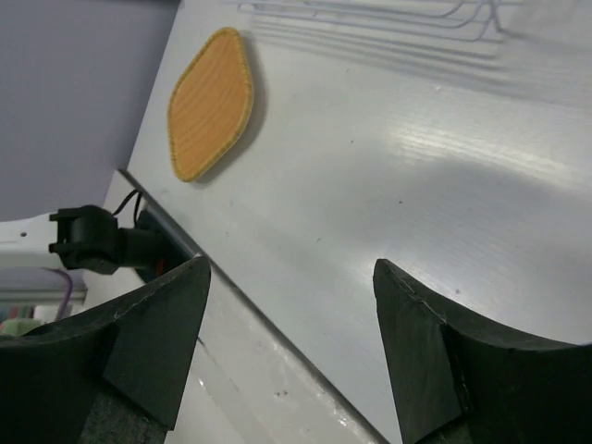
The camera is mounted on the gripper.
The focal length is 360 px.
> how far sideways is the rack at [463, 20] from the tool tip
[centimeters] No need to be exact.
In the left-right direction, the rack at [463, 20] is displaced from the claw by 14 centimeters to the right.
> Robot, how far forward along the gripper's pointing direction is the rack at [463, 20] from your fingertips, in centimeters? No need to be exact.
Ignoring sideways offset, the rack at [463, 20] is ahead of the fingertips along the gripper's pointing direction by 24 centimeters.
